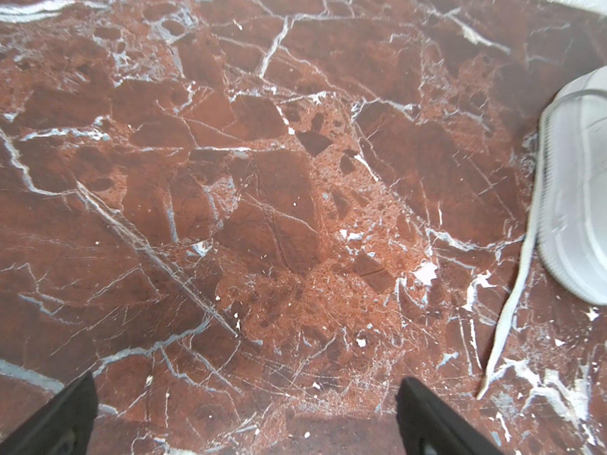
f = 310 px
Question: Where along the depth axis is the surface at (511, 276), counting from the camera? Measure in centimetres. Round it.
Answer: roughly 30 cm

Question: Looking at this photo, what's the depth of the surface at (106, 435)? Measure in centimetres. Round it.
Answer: roughly 15 cm

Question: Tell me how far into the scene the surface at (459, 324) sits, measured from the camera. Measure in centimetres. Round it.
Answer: roughly 26 cm

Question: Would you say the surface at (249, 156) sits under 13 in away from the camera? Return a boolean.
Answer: true

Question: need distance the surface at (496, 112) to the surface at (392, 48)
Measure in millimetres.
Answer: roughly 125 mm

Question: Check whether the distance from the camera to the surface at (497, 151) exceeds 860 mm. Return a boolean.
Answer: false

